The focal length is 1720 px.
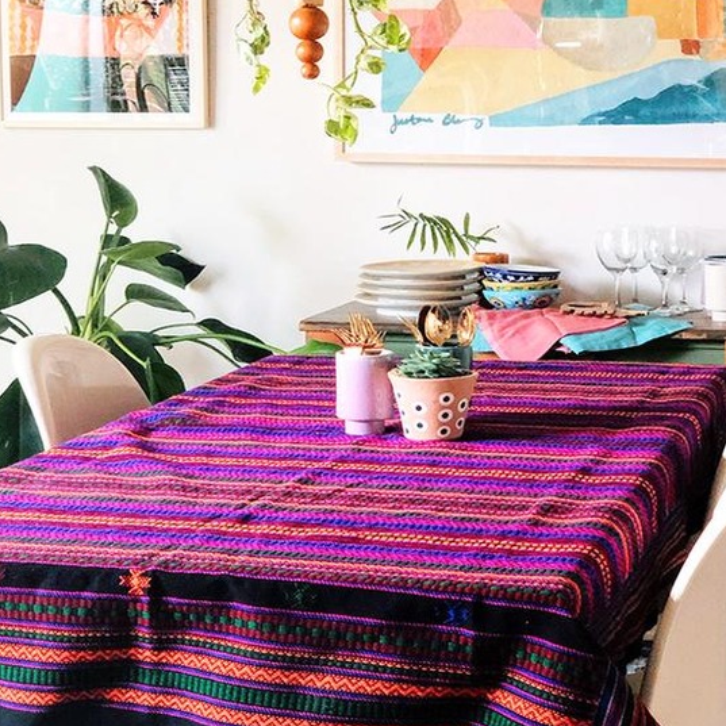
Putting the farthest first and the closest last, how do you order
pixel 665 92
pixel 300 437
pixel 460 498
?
pixel 665 92 → pixel 300 437 → pixel 460 498

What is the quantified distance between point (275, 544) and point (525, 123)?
102 inches

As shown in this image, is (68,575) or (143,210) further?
(143,210)

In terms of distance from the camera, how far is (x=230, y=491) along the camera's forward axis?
225 cm

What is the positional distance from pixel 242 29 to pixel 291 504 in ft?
8.82

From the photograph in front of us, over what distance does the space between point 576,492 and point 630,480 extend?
0.10 meters

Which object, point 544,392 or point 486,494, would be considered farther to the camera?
point 544,392

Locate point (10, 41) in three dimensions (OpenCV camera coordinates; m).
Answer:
(-0.97, -0.89, 4.71)

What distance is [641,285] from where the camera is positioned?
436 centimetres

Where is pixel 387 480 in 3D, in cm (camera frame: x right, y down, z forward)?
(3, 16, 232)

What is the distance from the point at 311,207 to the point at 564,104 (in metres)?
0.73

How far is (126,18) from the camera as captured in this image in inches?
181

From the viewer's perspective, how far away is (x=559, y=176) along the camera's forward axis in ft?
14.4

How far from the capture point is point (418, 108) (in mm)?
4425

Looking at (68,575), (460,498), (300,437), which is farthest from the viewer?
(300,437)

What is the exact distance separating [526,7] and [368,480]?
7.52 ft

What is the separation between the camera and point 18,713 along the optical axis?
1.87 m

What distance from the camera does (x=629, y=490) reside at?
2.24m

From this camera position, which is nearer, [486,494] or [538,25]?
[486,494]

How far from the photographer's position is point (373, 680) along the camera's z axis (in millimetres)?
1776

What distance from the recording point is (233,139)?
15.1 ft

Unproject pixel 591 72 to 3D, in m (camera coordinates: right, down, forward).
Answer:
(0.57, -0.73, 4.29)

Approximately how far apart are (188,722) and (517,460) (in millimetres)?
783
